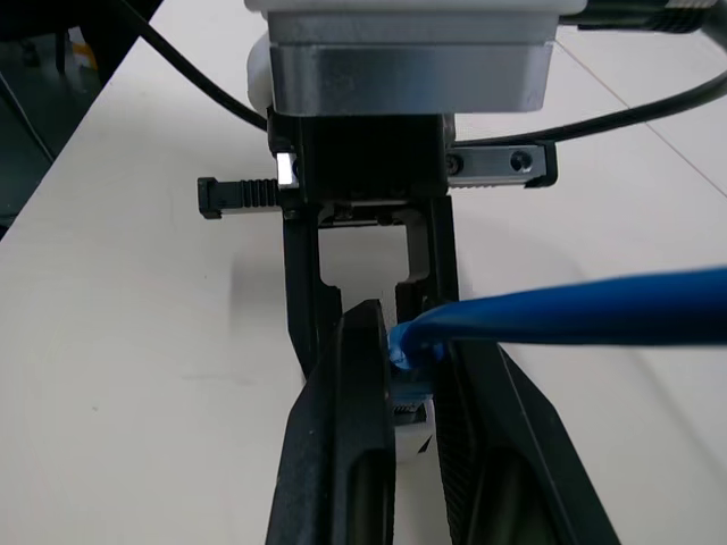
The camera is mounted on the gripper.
1. For this image, determine the depth of the surface at [507, 392]. Use inches. Answer in JSON.
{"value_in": 2.7}
2. For this image, determine the depth of the surface at [540, 408]. Use inches. Answer in JSON.
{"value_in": 2.6}
3. For this image, determine the depth of the surface at [349, 325]. Use inches. Answer in JSON.
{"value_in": 3.2}
4. For this image, determine the depth of the surface at [686, 443]. Use inches. Answer in JSON.
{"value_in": 7.0}
5. For this image, determine the depth of the surface at [98, 412]. Use inches. Answer in JSON.
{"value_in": 5.9}
